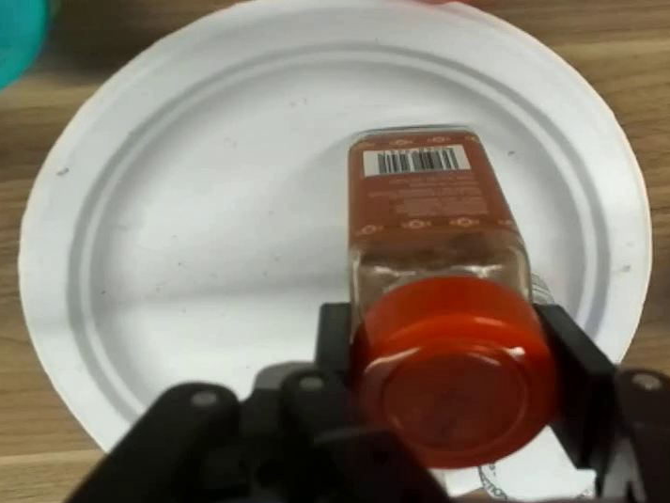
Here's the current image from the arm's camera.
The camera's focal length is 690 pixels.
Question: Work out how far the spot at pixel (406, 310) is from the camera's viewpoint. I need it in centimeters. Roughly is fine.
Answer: 14 centimeters

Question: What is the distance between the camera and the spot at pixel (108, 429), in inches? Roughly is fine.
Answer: 11 inches

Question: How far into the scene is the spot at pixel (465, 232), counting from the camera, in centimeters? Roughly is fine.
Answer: 16 centimeters

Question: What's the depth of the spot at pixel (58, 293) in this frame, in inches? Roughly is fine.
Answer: 9 inches

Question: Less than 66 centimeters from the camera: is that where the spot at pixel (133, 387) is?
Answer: Yes

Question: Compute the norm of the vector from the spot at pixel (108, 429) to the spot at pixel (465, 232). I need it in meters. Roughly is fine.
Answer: 0.18 meters

